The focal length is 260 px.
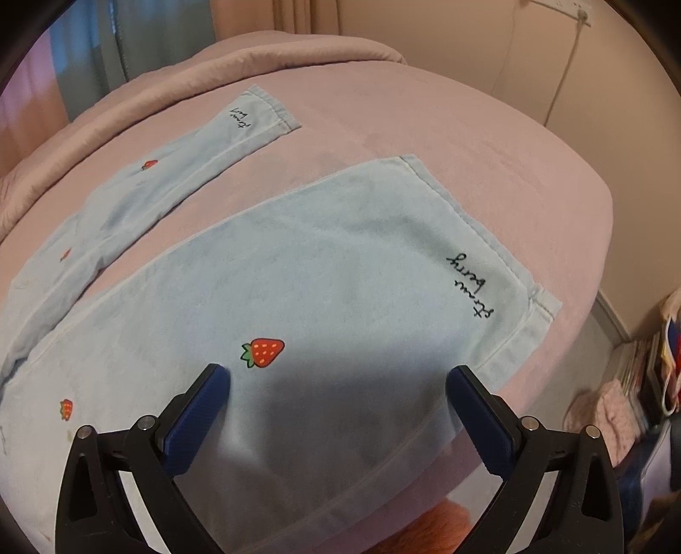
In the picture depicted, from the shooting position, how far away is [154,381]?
3.66 inches

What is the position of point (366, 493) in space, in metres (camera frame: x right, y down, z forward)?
(0.009, 0.073, 0.074)

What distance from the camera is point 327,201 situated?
13.4 cm

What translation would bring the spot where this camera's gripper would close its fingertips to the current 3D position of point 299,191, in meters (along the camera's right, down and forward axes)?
(-0.024, -0.092, 0.010)

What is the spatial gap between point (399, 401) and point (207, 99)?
0.56 metres

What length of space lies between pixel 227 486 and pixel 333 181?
0.16 metres

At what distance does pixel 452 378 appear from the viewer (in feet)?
0.30

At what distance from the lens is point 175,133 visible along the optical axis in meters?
0.26

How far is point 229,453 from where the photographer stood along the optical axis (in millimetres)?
79

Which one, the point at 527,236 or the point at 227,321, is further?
the point at 527,236

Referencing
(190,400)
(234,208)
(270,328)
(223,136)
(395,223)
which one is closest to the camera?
(190,400)

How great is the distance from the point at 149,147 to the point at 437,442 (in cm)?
42.8

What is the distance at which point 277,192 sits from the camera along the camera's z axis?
0.16 m

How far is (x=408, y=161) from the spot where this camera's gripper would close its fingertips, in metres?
0.13

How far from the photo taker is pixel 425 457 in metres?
0.08

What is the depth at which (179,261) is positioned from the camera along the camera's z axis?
0.12 metres

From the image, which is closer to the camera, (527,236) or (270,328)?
(270,328)

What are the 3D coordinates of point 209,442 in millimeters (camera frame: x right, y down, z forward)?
(-51, 59, 81)

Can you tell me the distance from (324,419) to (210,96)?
555 millimetres

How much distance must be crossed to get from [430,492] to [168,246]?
192 millimetres

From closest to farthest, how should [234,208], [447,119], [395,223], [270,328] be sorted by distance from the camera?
1. [270,328]
2. [395,223]
3. [234,208]
4. [447,119]

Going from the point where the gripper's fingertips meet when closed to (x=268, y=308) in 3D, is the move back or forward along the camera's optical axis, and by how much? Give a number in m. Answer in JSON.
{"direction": "back", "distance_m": 0.020}

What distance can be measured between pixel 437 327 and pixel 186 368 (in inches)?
4.29

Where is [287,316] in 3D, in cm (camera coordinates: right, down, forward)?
(-2.2, 1.1, 10.7)

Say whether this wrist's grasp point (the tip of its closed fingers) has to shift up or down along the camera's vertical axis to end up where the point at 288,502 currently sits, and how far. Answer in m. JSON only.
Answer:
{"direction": "down", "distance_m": 0.040}

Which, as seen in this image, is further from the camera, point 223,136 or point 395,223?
point 223,136

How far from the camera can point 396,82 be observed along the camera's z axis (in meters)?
0.34
